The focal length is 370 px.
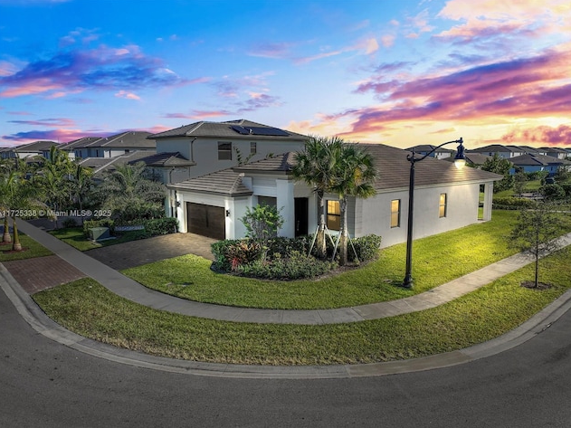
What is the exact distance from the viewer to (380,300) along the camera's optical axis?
40.9ft

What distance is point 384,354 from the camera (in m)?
8.95

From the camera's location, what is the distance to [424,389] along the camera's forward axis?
7.61 m

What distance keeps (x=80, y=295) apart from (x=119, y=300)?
6.61ft

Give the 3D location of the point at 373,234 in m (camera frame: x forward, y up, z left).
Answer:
(18.91, -1.07, -4.52)

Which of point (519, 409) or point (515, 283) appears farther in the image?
point (515, 283)

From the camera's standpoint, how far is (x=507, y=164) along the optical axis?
50444mm

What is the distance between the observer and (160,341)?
975 centimetres

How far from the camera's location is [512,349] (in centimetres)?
929

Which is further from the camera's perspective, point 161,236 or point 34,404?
point 161,236

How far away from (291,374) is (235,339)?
2150 millimetres

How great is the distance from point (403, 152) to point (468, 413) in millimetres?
22589

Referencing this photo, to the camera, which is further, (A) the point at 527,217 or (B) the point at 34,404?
(A) the point at 527,217

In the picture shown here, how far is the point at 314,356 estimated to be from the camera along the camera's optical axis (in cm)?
887

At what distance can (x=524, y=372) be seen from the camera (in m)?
8.24

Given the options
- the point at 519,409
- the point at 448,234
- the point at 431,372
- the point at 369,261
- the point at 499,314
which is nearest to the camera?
the point at 519,409

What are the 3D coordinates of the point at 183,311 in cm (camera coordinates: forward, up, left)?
(1172, -312, 327)

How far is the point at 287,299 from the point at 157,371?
203 inches

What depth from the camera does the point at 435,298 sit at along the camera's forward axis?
503 inches

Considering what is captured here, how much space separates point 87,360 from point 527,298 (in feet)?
45.1

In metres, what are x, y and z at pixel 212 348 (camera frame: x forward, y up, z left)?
(9.29, -3.42, 1.86)

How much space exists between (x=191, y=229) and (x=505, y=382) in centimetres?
2035

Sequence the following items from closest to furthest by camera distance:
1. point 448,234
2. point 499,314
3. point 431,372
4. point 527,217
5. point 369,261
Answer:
point 431,372
point 499,314
point 527,217
point 369,261
point 448,234
